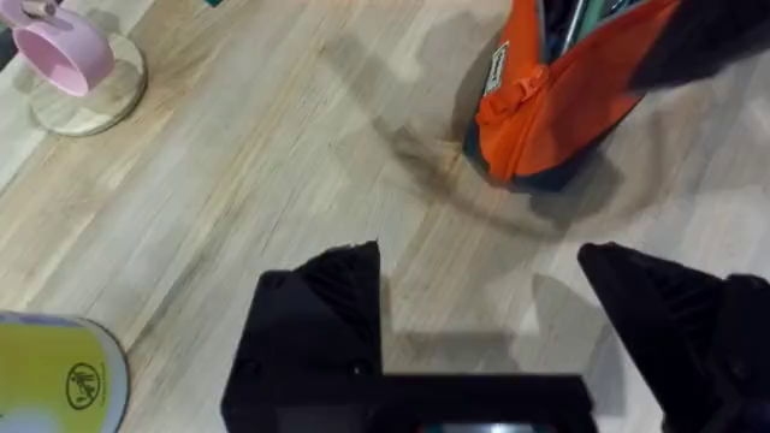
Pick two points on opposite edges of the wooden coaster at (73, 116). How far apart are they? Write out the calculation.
Actual size ≈ 10.0 cm
Edge pixels: (41, 124), (143, 60)
Apparent size = √((143 - 41)² + (124 - 60)²) = 120 px
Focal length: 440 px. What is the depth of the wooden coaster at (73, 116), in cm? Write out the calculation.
Distance from the camera = focal length · actual size / apparent size = 440 · 10.0 / 120 = 36.7 cm
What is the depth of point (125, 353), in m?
0.31
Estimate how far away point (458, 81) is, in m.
0.34
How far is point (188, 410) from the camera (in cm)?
29.4
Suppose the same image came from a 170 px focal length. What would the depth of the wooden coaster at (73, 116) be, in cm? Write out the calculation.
Distance from the camera = focal length · actual size / apparent size = 170 · 10.0 / 120 = 14.2 cm
